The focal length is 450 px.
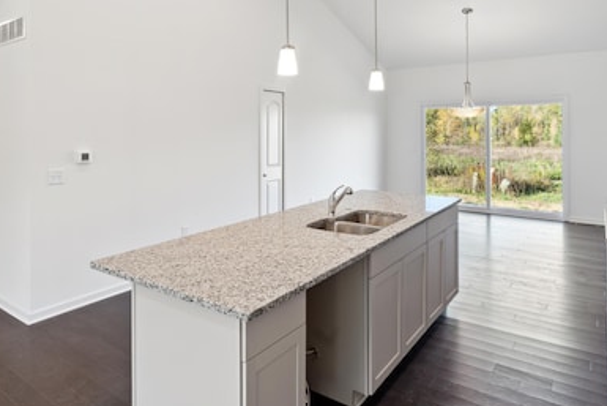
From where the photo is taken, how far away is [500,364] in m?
3.06

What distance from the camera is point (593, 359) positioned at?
3118 mm

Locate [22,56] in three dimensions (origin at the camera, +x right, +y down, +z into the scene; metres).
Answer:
(-2.17, -1.13, 3.30)

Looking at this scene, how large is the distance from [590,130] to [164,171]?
6749 millimetres

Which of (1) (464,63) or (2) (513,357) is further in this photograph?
(1) (464,63)

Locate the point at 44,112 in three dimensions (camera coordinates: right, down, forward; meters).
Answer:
(-2.03, -0.71, 3.40)

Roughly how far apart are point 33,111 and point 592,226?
7.75 m

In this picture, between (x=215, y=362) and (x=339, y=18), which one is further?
(x=339, y=18)

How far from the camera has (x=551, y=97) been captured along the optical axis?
24.9 feet

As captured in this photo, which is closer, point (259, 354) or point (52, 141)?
point (259, 354)

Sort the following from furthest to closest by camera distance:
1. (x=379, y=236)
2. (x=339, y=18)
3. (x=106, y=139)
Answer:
(x=339, y=18), (x=106, y=139), (x=379, y=236)

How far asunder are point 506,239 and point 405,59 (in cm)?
385

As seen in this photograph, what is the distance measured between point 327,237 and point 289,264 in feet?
1.73

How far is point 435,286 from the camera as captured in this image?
3.40 m

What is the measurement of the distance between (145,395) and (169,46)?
11.2 ft

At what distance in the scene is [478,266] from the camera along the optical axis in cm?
514

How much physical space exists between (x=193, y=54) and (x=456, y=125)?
5.65 m

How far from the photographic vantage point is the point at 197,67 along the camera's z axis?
4631 mm

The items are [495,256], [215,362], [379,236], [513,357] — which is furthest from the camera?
[495,256]

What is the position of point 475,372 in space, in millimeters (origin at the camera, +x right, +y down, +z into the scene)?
(1060, 1031, 2959)

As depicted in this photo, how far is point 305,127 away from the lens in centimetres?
650

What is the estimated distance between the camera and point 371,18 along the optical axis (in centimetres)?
699

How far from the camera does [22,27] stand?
3262 millimetres
